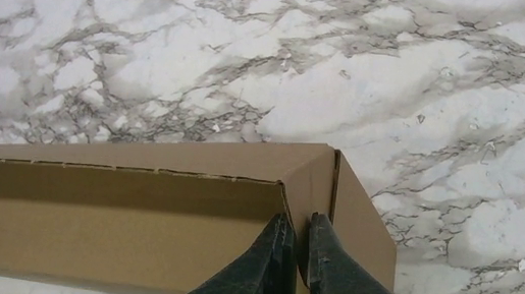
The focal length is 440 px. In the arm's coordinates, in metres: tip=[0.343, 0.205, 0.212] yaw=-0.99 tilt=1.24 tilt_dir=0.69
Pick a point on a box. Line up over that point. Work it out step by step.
Box: pixel (125, 219)
Spot straight below the gripper: (394, 280)
Error right in the picture ≈ -0.101 m
Error up in the picture ≈ 0.016 m
Picture right, in the arm's axes = (cos(yaw), sin(yaw)) = (cos(-0.99), sin(-0.99)) = (0.549, -0.836)
Picture up, in the arm's axes = (-sin(yaw), cos(yaw)) = (0.836, 0.549)
Move = error right × picture right + error up × picture up = -0.101 × (0.549, -0.836) + 0.016 × (0.836, 0.549) = (-0.042, 0.093) m
Target = tip + move = (0.343, 0.205) + (-0.042, 0.093) = (0.301, 0.298) m
Length of the move = √((-0.042)² + 0.093²) = 0.102 m
Lined up before the move (within 0.02 m)? 0.102 ≥ 0.02, so no
